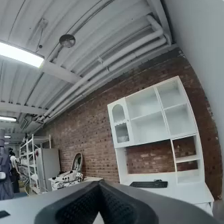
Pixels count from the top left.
distance from camera to the brick wall at x=86, y=129?
a) 1.2 meters b) 2.2 meters
Answer: b) 2.2 meters
distance from camera to the keyboard at x=148, y=183?
a) 1.0 meters b) 1.7 meters
Answer: a) 1.0 meters
distance from camera to the spot at pixel x=27, y=99?
a) 7.8 meters b) 3.7 meters c) 5.3 meters d) 2.5 meters
Answer: d) 2.5 meters
distance from camera to the spot at pixel x=160, y=69?
a) 0.8 meters b) 1.5 meters c) 5.6 meters d) 2.9 meters
Answer: b) 1.5 meters
distance from camera to the spot at pixel x=99, y=50?
a) 3.3 meters b) 1.8 meters
Answer: b) 1.8 meters
distance from camera to the spot at pixel x=11, y=81?
a) 4.9 meters b) 1.7 meters c) 8.3 meters d) 2.9 meters
Answer: b) 1.7 meters
Calculate the distance from the brick wall at x=86, y=129 to the keyboard at x=148, y=183.
a) 0.9 meters b) 0.5 meters c) 1.6 meters
Answer: c) 1.6 meters
From the camera, how far is the spot at pixel x=36, y=116?
a) 6.1 meters b) 0.9 meters c) 3.3 meters d) 1.8 meters
Answer: c) 3.3 meters
